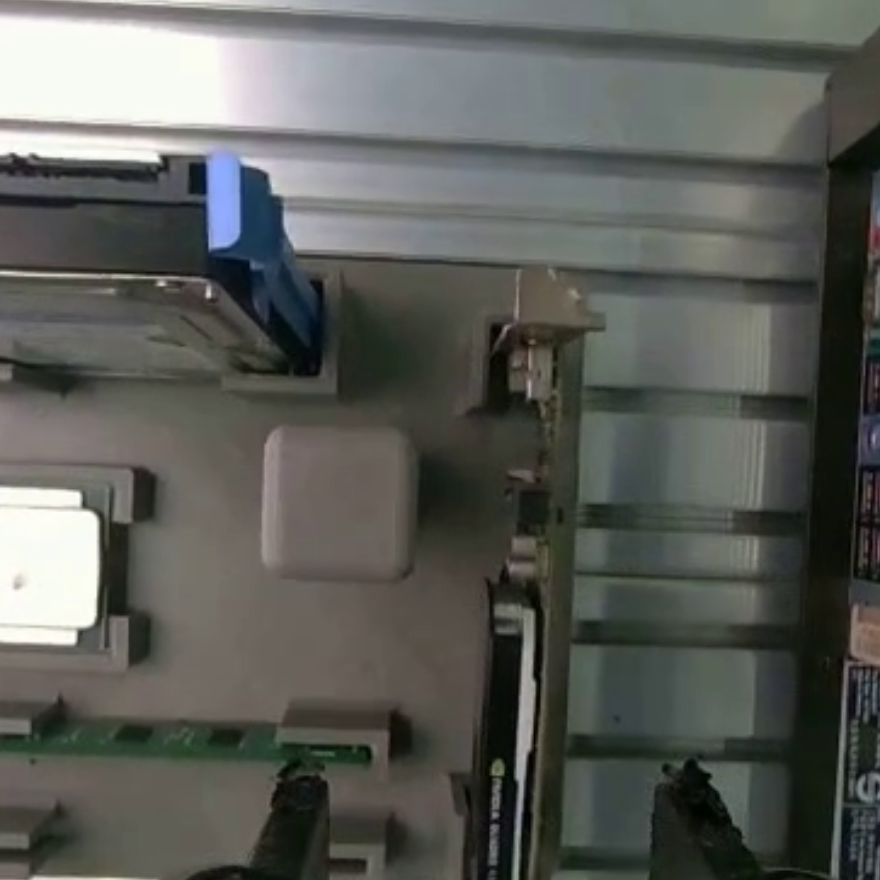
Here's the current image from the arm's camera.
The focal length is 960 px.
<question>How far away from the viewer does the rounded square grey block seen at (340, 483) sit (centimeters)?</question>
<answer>around 17.8cm</answer>
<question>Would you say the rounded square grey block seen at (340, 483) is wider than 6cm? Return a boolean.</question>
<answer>false</answer>
